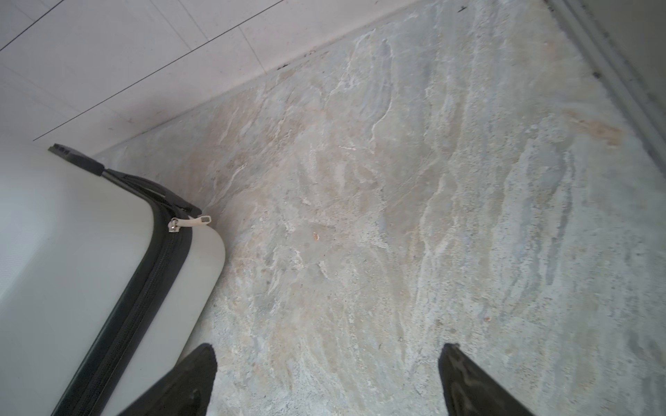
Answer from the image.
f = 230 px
Along where the gripper points, the separation between its tips and the luggage @ (72,252) is 0.102 m.
In the left-right direction, the luggage @ (72,252) is displaced from the claw by 0.201 m to the left.
